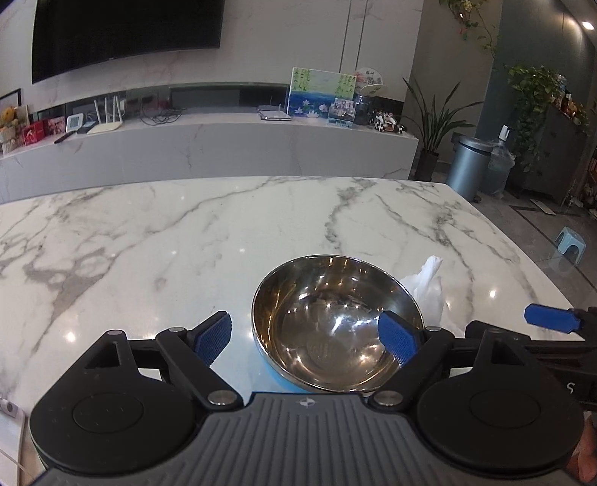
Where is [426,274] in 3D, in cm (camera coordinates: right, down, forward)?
(13.4, 3.3, 27.4)

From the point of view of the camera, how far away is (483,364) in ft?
0.21

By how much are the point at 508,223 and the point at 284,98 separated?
1670 millimetres

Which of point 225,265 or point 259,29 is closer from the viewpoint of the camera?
point 225,265

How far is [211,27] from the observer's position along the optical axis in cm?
107.0

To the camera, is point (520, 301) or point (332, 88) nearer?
point (520, 301)

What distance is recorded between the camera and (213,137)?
1300 millimetres

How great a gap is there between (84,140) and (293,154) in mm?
1151

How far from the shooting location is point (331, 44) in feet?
4.38

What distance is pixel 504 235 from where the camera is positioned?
48.8 centimetres

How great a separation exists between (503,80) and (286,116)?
1814 mm

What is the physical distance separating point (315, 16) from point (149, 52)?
3.005 feet

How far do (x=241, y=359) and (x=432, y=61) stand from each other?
6.824ft

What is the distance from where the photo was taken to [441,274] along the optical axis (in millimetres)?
361

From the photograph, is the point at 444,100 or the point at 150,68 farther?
the point at 444,100

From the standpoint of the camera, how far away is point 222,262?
33.4 cm

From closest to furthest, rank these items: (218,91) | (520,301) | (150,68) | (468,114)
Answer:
1. (520,301)
2. (150,68)
3. (218,91)
4. (468,114)

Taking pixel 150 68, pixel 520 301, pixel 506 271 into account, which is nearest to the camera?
pixel 520 301

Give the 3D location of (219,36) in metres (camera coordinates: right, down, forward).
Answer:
(-0.410, -1.050, 1.114)

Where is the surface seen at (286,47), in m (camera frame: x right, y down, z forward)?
(-0.074, -1.083, 1.298)

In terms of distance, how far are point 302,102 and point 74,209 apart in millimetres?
1402

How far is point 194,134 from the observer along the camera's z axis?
4.142 ft

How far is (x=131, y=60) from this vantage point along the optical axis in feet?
3.64
